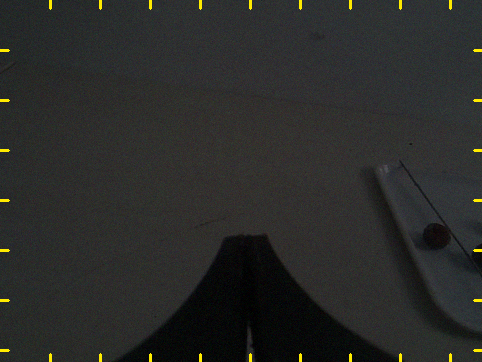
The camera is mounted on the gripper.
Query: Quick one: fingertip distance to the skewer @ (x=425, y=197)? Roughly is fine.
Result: 434 mm
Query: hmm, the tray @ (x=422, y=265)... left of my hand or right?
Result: right
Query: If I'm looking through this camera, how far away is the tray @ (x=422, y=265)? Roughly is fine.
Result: 368 mm
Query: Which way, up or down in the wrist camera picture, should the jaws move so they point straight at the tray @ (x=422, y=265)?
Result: down
